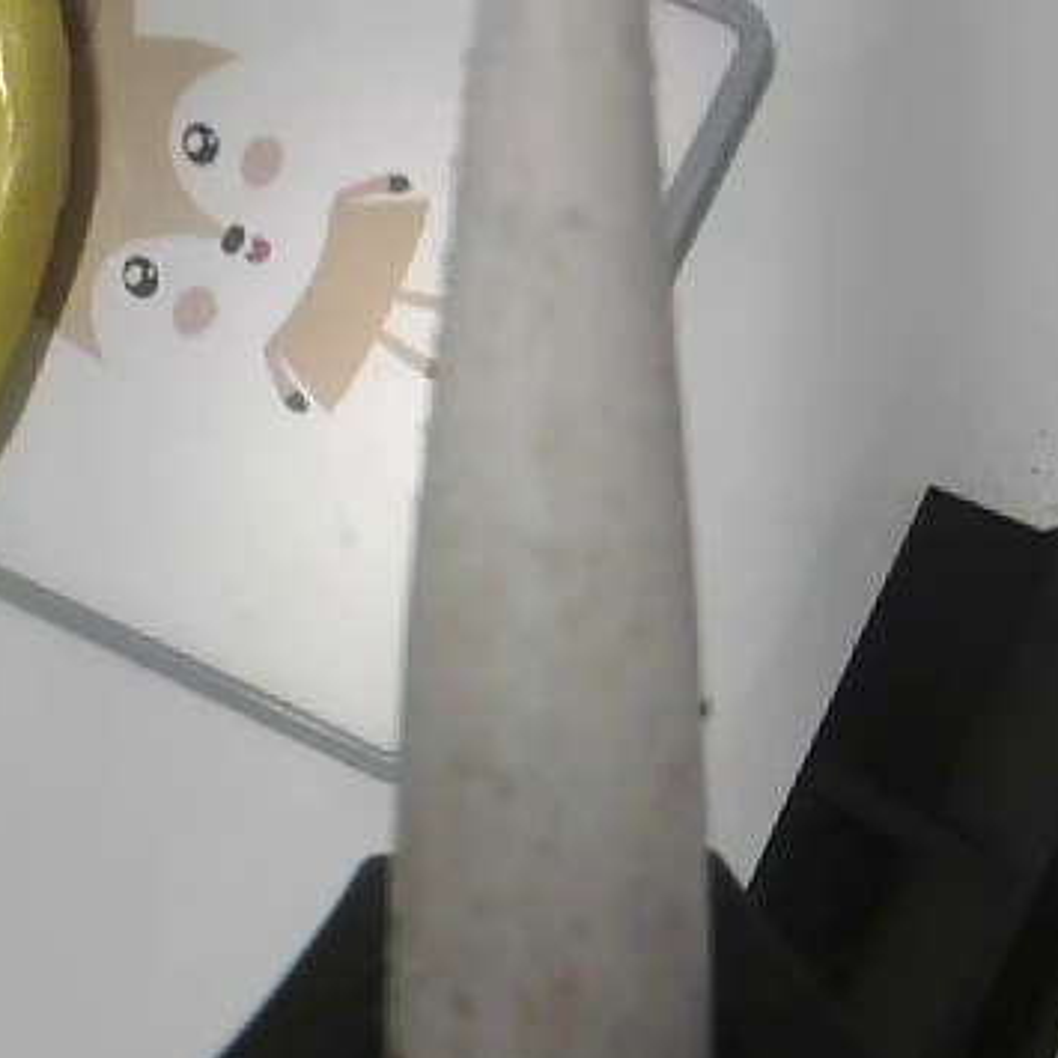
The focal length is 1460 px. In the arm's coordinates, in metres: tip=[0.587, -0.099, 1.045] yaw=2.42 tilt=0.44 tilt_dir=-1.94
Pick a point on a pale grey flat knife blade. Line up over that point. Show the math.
Pale grey flat knife blade: pixel (549, 597)
Going straight down, the gripper lands at: (546, 966)
Gap right in the picture ≈ 0.006 m
Gap up in the picture ≈ 0.029 m
Picture right, in the arm's axes = (cos(yaw), sin(yaw)) = (cos(2.42), sin(2.42)) = (-0.751, 0.661)
Picture up, in the arm's axes = (-sin(yaw), cos(yaw)) = (-0.661, -0.751)
Move = gap right × picture right + gap up × picture up = 0.006 × (-0.751, 0.661) + 0.029 × (-0.661, -0.751) = (-0.024, -0.018) m
New position = tip + move = (0.587, -0.099) + (-0.024, -0.018) = (0.563, -0.117) m
Length of the move = √((-0.024)² + (-0.018)²) = 0.030 m
Lined up before moving (within 0.02 m)? 0.030 ≥ 0.02, so no
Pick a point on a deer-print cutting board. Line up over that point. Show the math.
Deer-print cutting board: pixel (323, 493)
Going straight down, the gripper lands at: (546, 966)
Gap right in the picture ≈ -0.096 m
Gap up in the picture ≈ 0.065 m
Picture right, in the arm's axes = (cos(yaw), sin(yaw)) = (cos(2.42), sin(2.42)) = (-0.751, 0.661)
Picture up, in the arm's axes = (-sin(yaw), cos(yaw)) = (-0.661, -0.751)
Move = gap right × picture right + gap up × picture up = -0.096 × (-0.751, 0.661) + 0.065 × (-0.661, -0.751) = (0.029, -0.112) m
New position = tip + move = (0.587, -0.099) + (0.029, -0.112) = (0.616, -0.211) m
Length of the move = √(0.029² + (-0.112)²) = 0.116 m
Lined up before moving (within 0.02 m)? 0.116 ≥ 0.02, so no
